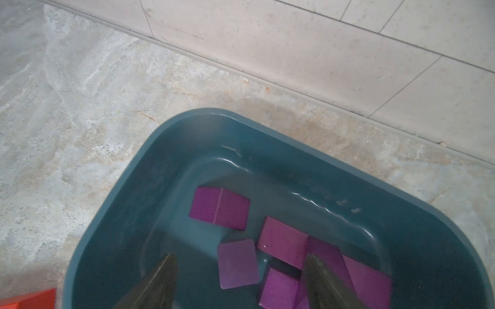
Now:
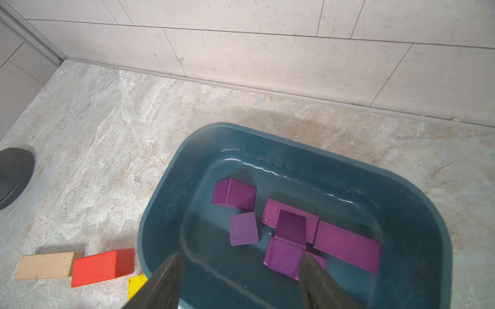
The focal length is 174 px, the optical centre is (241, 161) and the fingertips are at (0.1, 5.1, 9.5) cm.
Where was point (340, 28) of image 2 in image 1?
[372, 17]
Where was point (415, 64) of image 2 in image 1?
[434, 80]
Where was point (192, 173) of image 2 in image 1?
[164, 175]
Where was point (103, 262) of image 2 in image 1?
out of view
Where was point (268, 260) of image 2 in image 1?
[265, 300]
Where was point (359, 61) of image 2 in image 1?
[377, 64]
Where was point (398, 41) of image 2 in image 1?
[429, 50]
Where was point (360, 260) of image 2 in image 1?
[370, 299]
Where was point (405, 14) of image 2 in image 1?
[452, 16]
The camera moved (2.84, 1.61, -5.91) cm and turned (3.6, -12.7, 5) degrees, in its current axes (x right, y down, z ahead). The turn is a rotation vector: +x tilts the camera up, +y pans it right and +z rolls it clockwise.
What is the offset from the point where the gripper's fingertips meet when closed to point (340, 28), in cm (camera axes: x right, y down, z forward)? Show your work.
In image 1: (372, 17)
Lens distortion: small
Without the rotation = (372, 17) rotated by (-3.6, 12.7, -5) degrees = (419, -7)
Shift in x = 419 − 340 = 79 px
Pixels from centre = 419 − 241 = 178 px
Depth = (focal length × move right − pixels from centre × move ahead) ÷ shift = (174 × 2.84 − 178 × (-5.91)) ÷ 79 = (494.16 − (-1051.98)) ÷ 79 = 1546.14 ÷ 79 = 19.6 cm
Right of the camera ≈ 11.3 cm
Down from the camera ≈ -14.0 cm
From the fingertips = (right, down, depth) − fingertips = (11.3, -14.0, 19.6) − (0.1, 5.1, 9.5) = (11.2, -19.1, 10.1) cm
Between the fingers? no
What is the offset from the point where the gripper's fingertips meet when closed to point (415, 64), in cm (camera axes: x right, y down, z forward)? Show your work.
In image 1: (434, 80)
Lens distortion: small
Without the rotation = (434, 80) rotated by (-3.6, 12.7, -5) degrees = (528, 44)
Shift in x = 528 − 415 = 113 px
Pixels from centre = 528 − 241 = 287 px
Depth = (focal length × move right − pixels from centre × move ahead) ÷ shift = (174 × 2.84 − 287 × (-5.91)) ÷ 113 = (494.16 − (-1696.17)) ÷ 113 = 2190.33 ÷ 113 = 19.4 cm
Right of the camera ≈ 19.6 cm
Down from the camera ≈ -10.2 cm
From the fingertips = (right, down, depth) − fingertips = (19.6, -10.2, 19.4) − (0.1, 5.1, 9.5) = (19.5, -15.3, 9.9) cm
Between the fingers? no
